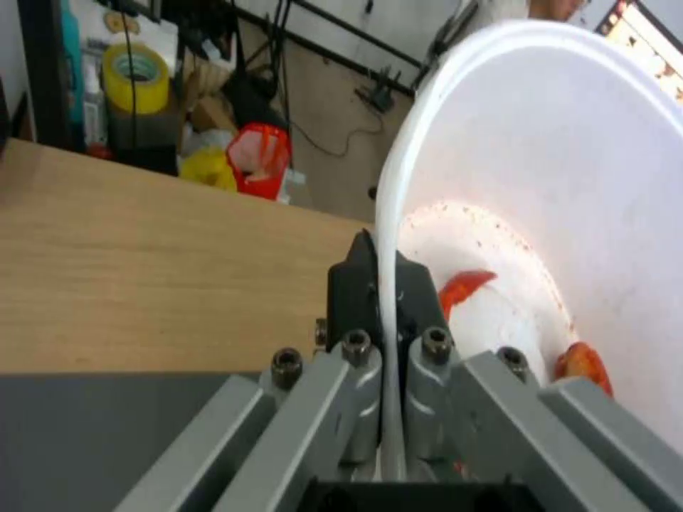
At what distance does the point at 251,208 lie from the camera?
0.601 metres

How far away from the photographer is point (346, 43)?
275.2cm

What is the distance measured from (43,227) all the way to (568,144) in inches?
21.79

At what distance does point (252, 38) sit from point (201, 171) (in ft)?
4.849

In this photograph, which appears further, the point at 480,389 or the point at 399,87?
the point at 399,87

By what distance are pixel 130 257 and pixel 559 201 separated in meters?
0.485

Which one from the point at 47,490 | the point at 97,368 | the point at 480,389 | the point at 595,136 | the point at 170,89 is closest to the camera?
the point at 480,389

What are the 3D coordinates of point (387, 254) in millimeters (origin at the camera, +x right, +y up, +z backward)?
(16, 0, -118)

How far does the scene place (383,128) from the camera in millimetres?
2654

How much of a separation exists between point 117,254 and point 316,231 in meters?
0.316

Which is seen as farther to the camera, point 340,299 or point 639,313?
point 639,313

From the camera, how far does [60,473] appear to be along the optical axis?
1.070ft

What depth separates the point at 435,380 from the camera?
0.298 feet

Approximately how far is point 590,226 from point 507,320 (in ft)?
0.222

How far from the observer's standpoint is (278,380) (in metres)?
0.094

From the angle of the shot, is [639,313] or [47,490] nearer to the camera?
[639,313]

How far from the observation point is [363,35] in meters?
2.663

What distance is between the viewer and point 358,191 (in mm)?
2123

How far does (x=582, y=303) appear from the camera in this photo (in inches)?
8.74

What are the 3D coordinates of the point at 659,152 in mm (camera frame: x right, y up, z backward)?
(167, 41, -180)

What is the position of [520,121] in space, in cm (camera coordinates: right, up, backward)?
(9.8, 5.6, -18.8)

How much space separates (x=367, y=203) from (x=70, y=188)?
1730mm

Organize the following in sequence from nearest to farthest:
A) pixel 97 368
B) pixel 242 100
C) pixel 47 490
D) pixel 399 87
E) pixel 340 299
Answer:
pixel 340 299
pixel 47 490
pixel 97 368
pixel 242 100
pixel 399 87
